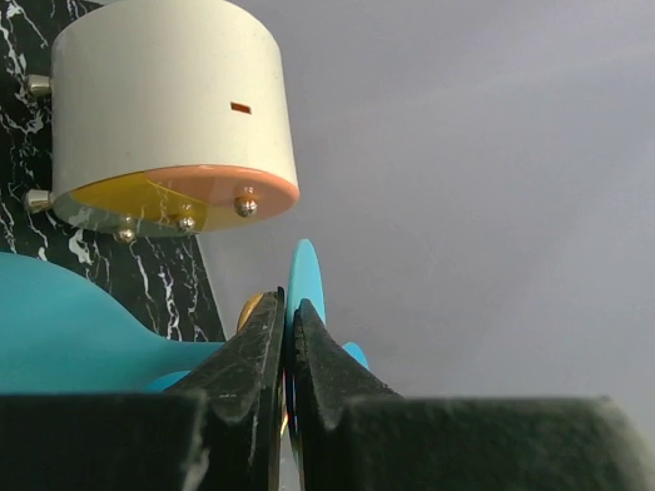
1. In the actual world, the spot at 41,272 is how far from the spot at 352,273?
The distance is about 24.3 inches.
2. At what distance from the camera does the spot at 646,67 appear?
Looks like 22.9 inches.
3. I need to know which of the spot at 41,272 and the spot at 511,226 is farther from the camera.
The farther one is the spot at 511,226.
